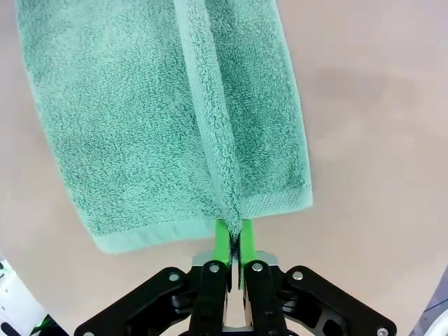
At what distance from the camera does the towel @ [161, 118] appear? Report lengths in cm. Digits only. 15.5
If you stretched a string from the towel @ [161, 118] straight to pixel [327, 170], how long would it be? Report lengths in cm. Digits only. 12.2
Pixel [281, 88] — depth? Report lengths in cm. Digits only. 15.3
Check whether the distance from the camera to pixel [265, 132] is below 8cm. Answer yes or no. no
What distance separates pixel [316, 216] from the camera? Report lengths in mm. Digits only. 192
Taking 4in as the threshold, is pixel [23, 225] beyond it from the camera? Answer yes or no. yes
